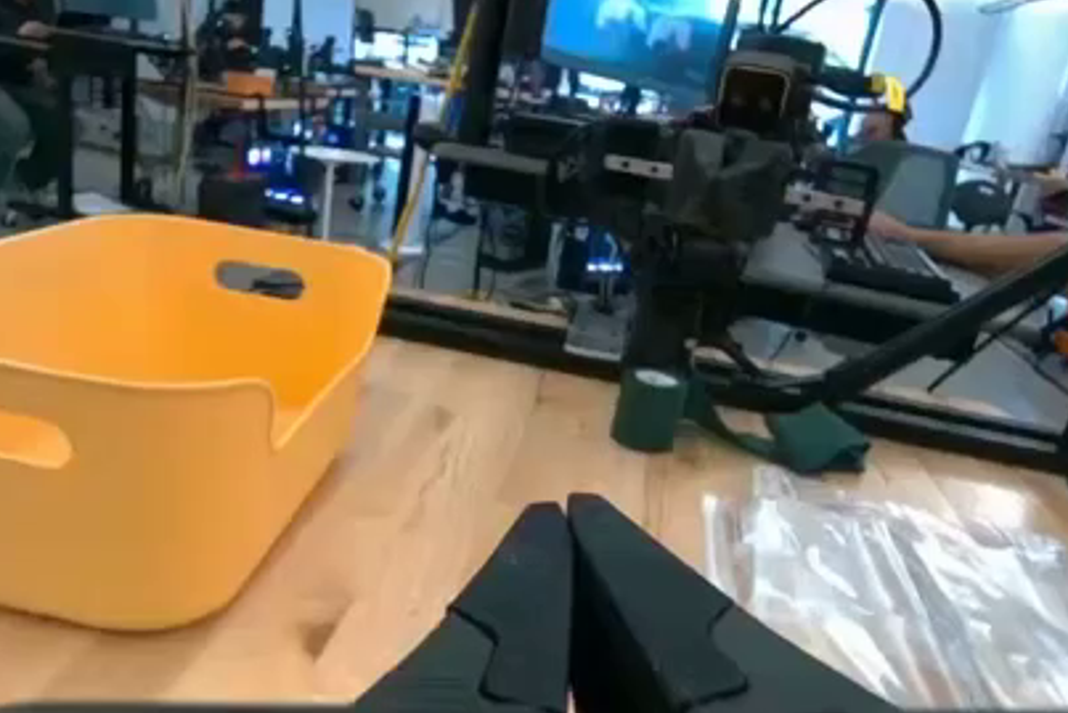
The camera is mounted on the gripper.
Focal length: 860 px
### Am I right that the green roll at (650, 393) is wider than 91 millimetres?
No

